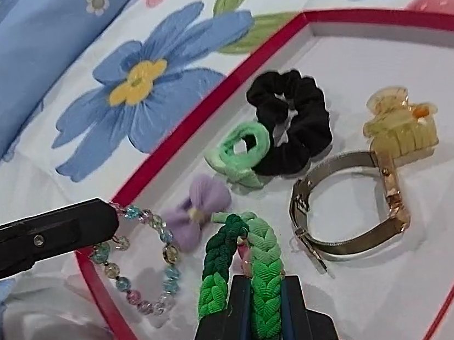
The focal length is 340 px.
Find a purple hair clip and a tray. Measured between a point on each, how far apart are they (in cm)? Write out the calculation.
Purple hair clip: at (210, 196), depth ~ 21.2 cm
Tray: at (387, 297), depth ~ 13.7 cm
Offset across the image ~ 9.8 cm
Depth offset = 21.2 - 13.7 = 7.5 cm
Distance = sqrt(offset across the image**2 + depth offset**2) = sqrt(9.8**2 + 7.5**2) = 12.3 cm
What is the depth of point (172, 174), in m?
0.25
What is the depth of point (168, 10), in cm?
43.8
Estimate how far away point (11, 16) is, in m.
0.46
